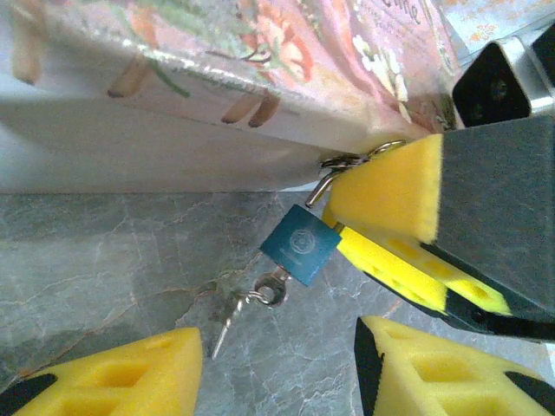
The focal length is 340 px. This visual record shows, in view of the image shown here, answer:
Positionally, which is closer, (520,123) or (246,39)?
(246,39)

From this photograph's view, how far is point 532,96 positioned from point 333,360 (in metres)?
0.162

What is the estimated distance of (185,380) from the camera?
0.079 m

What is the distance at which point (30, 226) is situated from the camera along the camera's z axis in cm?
10.8

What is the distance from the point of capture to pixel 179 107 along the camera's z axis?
0.216 ft

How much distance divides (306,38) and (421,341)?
0.254ft

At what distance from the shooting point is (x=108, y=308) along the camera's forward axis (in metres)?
0.118

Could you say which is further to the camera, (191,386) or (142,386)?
(191,386)

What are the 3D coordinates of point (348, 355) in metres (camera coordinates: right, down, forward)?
(0.045, 0.089, 0.205)

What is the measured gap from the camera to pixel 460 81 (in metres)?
0.179

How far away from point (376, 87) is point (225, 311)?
0.109 meters

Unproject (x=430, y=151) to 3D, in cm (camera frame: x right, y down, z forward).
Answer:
(4.7, -1.7, 10.1)

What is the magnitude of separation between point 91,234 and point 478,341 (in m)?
0.399

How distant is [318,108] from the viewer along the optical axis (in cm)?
8.3

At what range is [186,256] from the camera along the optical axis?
144 millimetres

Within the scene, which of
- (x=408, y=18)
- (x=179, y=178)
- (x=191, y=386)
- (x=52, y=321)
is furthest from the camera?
(x=408, y=18)

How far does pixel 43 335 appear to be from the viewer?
0.339 ft

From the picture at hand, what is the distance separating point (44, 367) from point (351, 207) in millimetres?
107

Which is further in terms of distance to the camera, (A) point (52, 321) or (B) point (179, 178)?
(B) point (179, 178)

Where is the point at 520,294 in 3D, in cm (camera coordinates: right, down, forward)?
(6.3, 2.2, 8.7)

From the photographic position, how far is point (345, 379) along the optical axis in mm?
198

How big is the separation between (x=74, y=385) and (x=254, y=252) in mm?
114

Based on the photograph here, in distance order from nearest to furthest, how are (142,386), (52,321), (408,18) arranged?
(142,386) → (52,321) → (408,18)
